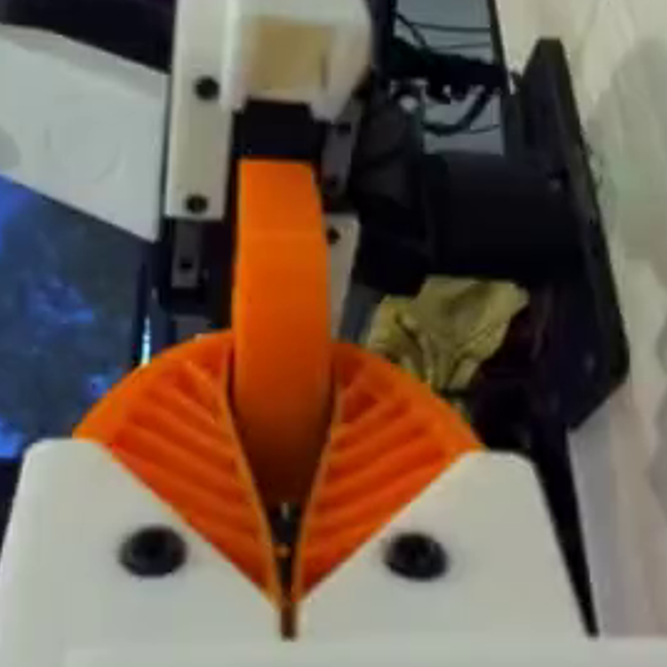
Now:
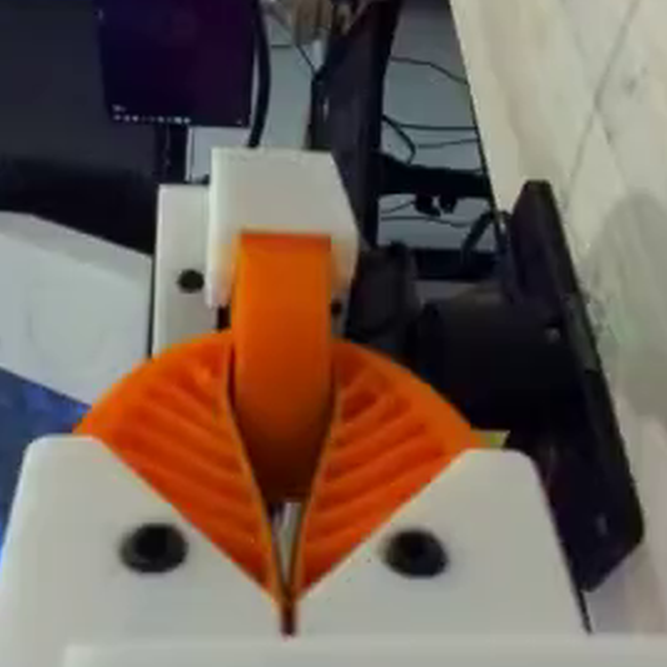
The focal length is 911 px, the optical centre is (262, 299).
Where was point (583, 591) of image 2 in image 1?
[567, 433]
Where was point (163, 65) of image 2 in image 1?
out of view
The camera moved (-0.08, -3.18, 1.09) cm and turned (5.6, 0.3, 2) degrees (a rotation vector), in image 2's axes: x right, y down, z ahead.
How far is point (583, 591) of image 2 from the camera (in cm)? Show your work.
Match in image 1: (567, 433)
Lens distortion: small
With the camera's turn undone = (567, 433) rotated by (-5.6, -0.3, -2) degrees = (574, 514)
Disparity in y = 514 - 591 = -77 px
Pixels from centre = 514 - 299 = 215 px
Depth = (focal length * move down - pixels from centre * move ahead) / disparity = (911 * (-3.18) - 215 * 1.09) / (-77) = (-2896.98 - 234.35) / (-77) = -3131.33 / (-77) = 40.7 cm
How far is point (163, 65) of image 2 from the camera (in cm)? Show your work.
Match in image 1: out of view, so can't triangulate
Depth by eye: about 195.5 cm
